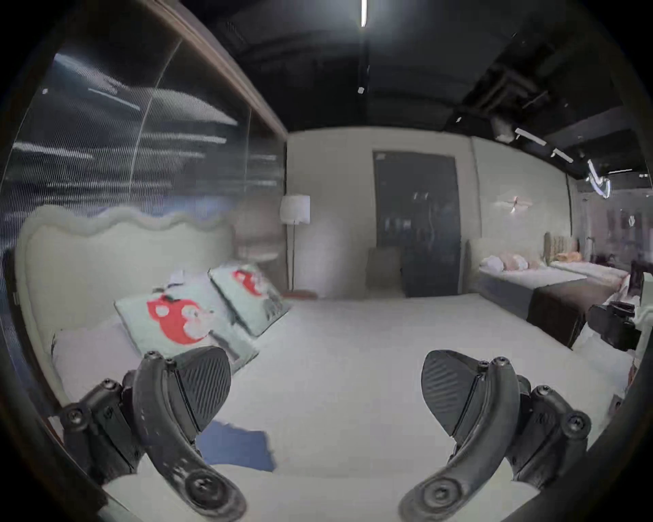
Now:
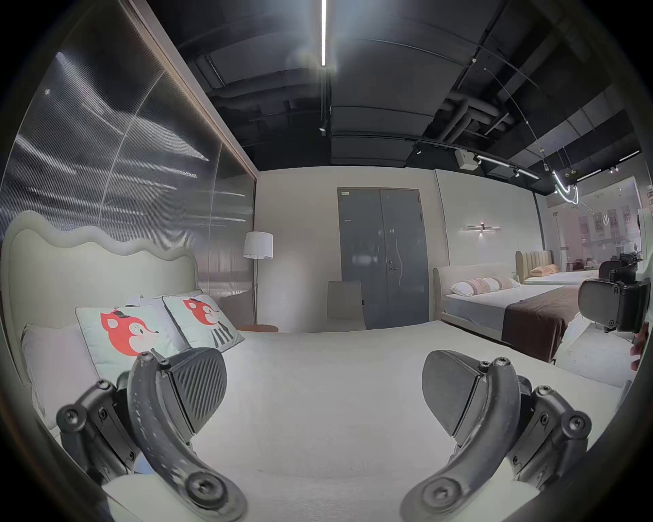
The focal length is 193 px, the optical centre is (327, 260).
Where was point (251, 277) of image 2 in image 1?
[284, 240]
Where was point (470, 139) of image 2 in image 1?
[507, 109]
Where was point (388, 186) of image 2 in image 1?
[425, 151]
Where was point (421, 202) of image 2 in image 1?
[457, 170]
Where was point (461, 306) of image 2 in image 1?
[491, 282]
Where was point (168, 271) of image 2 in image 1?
[207, 241]
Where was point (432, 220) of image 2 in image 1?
[468, 189]
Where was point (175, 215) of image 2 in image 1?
[210, 183]
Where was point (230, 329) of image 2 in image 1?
[279, 298]
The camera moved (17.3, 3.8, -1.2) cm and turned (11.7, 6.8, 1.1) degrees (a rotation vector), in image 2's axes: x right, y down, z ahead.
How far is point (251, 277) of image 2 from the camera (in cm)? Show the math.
Match in image 1: (284, 240)
Lens distortion: small
Corrected for the turn = (284, 240) rotated by (-11.7, -6.8, -1.1) degrees = (259, 281)
Disparity in x = 259 − 251 = 8 px, too small to triangulate
Depth by eye ≈ 275.2 cm
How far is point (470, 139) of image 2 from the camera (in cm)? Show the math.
Match in image 1: (507, 109)
Lens distortion: too large to triangulate
Depth by eye ≈ 299.3 cm
